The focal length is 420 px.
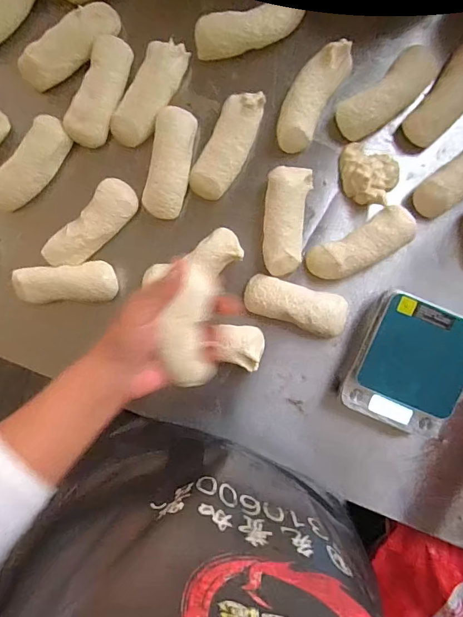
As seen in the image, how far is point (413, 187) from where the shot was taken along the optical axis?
1.452 ft

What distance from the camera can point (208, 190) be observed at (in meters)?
0.438

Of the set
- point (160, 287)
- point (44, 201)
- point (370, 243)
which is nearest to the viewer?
point (160, 287)

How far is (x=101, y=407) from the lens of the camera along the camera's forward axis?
326 millimetres

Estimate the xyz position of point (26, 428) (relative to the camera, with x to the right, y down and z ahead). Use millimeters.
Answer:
(-148, 87, 306)

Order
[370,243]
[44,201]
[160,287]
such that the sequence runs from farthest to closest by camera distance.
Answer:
[44,201]
[370,243]
[160,287]

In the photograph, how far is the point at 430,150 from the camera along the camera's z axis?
446 millimetres

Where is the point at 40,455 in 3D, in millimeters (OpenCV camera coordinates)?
(-137, 106, 304)

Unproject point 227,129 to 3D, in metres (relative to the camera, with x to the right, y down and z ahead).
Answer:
(-0.004, -0.181, 0.427)

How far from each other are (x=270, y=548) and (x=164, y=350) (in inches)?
6.23

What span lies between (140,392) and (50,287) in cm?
17.7

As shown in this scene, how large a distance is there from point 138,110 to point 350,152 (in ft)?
0.728

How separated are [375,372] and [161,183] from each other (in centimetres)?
29.3

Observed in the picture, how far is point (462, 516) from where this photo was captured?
0.485 metres

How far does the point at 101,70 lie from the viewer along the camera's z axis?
1.360ft

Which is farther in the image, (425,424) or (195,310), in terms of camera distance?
(425,424)

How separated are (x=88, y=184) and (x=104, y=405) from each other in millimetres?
269

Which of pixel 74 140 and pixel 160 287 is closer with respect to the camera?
pixel 160 287

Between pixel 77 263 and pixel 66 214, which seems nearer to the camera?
pixel 77 263

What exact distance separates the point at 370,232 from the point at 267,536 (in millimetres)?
291

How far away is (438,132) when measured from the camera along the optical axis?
436 millimetres

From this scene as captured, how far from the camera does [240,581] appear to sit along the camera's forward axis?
221mm

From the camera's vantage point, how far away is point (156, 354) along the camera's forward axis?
0.335 meters
